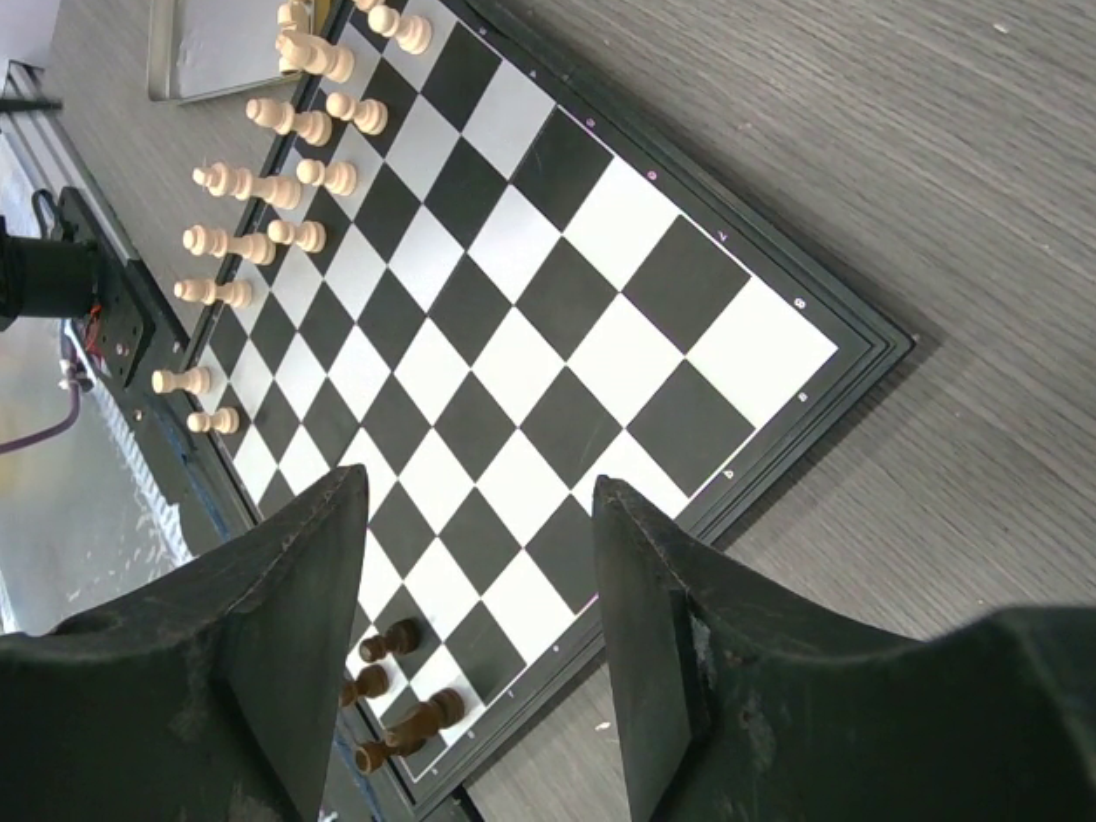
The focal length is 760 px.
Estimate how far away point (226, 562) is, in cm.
9.7
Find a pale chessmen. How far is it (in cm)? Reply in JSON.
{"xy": [353, 110], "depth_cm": 34.7}
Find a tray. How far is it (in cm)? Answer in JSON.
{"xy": [210, 49], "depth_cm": 49.9}
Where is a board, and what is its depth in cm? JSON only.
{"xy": [554, 325], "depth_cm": 29.9}
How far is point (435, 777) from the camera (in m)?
0.359
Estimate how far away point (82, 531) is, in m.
0.670
